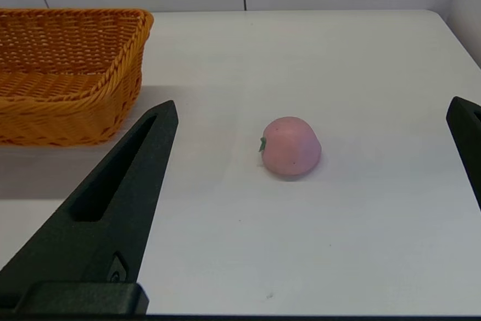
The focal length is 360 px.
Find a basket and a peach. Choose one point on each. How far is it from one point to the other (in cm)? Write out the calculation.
Basket: pixel (37, 73), depth ≈ 49.3 cm
Peach: pixel (290, 144), depth ≈ 33.9 cm
Difference across the image ≈ 36.1 cm
Depth difference = 49.3 − 33.9 = 15.4 cm
Straight-line distance = √(difference across the image² + depth difference²) = √(36.1² + 15.4²) = 39.2 cm
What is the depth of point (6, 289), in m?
0.062
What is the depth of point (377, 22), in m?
0.655
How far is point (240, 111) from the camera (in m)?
0.457
